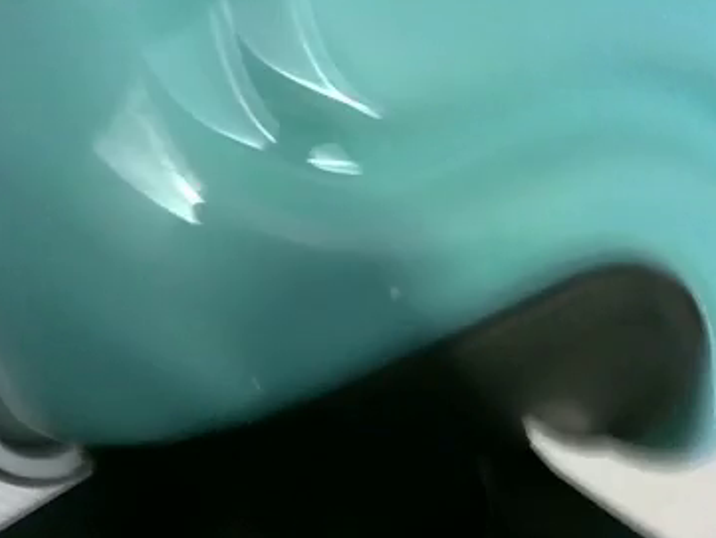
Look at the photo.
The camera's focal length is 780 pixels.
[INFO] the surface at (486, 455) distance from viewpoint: 0.124 metres
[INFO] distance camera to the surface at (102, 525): 0.095 metres
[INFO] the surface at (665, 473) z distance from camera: 0.450 metres
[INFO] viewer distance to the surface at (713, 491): 0.478 metres
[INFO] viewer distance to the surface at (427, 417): 0.124 metres
